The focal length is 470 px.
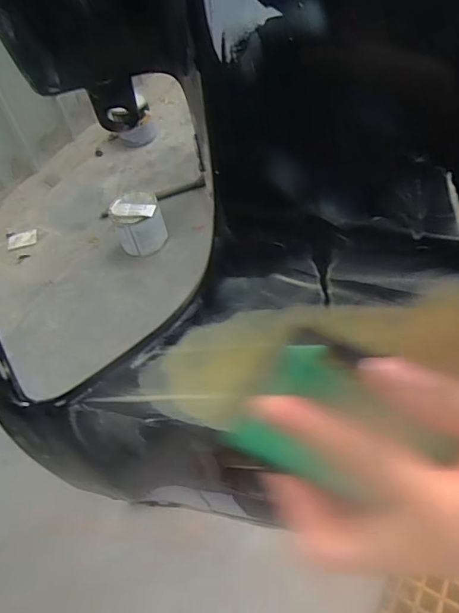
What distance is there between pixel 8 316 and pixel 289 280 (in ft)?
4.438

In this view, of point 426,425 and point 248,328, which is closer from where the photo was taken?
point 426,425

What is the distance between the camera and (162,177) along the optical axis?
201.9 cm

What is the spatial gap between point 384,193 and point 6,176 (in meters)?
2.016

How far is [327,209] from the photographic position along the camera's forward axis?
0.680 feet

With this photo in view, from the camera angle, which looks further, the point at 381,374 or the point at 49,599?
the point at 49,599

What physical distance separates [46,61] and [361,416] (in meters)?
0.238

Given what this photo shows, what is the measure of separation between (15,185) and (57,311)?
0.818 m

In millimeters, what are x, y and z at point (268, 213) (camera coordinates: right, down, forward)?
(17, -42, 209)

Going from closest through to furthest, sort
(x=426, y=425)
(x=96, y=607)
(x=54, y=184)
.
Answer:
(x=426, y=425)
(x=96, y=607)
(x=54, y=184)

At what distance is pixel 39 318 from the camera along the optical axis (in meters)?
1.404

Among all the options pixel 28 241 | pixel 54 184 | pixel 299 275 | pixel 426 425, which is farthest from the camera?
pixel 54 184

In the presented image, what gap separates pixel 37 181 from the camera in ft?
6.502

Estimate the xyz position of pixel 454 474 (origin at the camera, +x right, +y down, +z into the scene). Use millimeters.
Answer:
(88, 65, 181)

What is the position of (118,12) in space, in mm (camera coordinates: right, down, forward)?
(-56, -147, 233)

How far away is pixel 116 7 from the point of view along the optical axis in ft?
0.759

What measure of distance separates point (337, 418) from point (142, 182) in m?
1.980

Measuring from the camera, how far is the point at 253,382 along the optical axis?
0.798 feet

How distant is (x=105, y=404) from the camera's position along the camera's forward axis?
26.8cm

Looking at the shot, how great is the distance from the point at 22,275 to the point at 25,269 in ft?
0.119

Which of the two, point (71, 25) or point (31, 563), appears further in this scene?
point (31, 563)

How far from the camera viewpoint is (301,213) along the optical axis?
208 millimetres

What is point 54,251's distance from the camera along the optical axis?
5.701ft
